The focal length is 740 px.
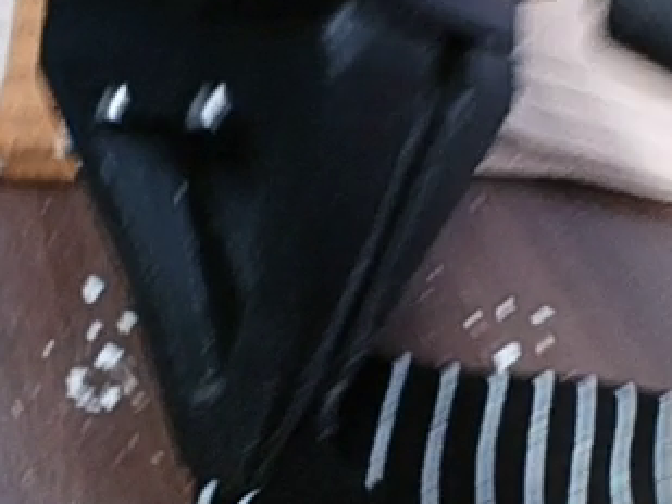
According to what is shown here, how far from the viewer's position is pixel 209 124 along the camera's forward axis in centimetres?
9.5

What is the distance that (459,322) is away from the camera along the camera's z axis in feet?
0.543

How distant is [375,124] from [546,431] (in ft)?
0.308

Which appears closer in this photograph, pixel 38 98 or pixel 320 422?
pixel 320 422

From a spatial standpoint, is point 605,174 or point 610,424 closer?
point 610,424

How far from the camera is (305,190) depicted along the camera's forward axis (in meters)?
0.090

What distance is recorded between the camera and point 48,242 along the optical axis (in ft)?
0.475

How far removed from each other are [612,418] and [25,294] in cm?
12.9

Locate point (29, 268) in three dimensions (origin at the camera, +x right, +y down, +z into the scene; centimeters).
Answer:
(-6.2, 0.4, 14.1)

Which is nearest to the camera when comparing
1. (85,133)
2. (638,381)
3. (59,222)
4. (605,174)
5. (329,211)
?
(329,211)

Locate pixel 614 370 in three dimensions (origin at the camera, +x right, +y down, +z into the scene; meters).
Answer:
(0.068, 0.030, 0.172)

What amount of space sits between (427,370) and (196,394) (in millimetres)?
56

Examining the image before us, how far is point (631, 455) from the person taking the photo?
15.4 centimetres

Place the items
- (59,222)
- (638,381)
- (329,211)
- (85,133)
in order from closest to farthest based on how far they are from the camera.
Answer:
(329,211), (85,133), (59,222), (638,381)

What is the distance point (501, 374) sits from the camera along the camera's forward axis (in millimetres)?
161

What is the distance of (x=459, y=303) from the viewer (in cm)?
16.8

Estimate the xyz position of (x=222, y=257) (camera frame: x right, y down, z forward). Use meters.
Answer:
(-0.019, 0.001, 0.123)

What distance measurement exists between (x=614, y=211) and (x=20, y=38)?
0.531 ft

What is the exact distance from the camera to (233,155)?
0.124 metres

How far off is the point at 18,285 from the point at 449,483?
0.094 m

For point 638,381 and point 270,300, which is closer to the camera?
point 270,300

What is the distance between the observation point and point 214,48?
0.091 metres

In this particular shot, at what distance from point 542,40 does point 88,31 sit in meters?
0.139
